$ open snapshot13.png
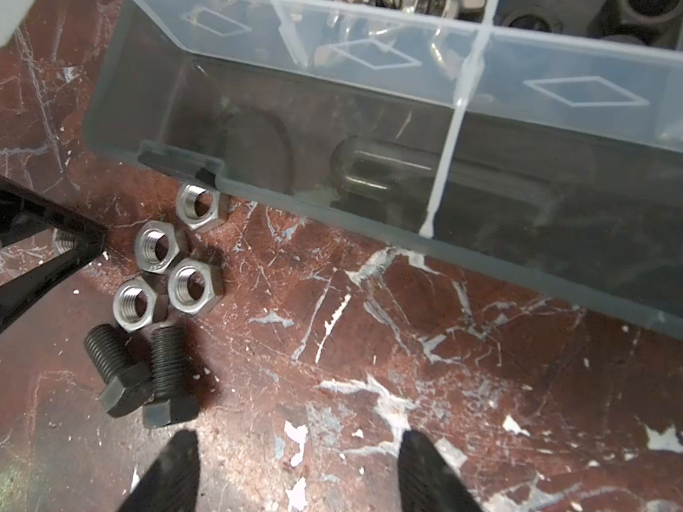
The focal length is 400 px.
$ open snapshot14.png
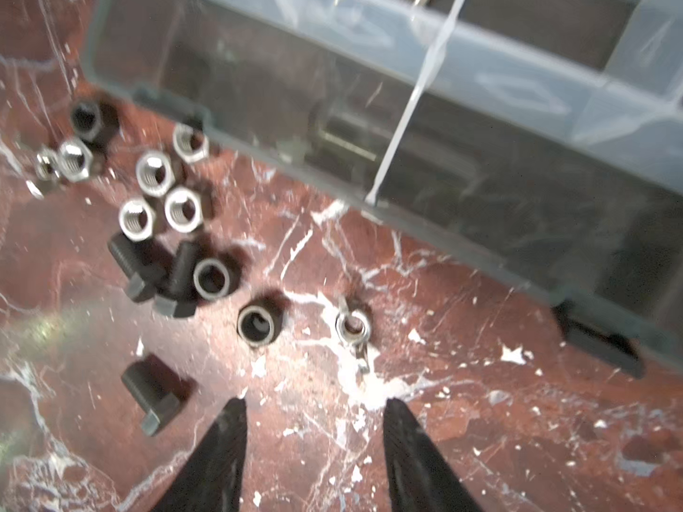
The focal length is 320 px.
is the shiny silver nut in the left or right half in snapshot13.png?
left
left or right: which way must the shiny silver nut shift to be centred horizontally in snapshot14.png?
right
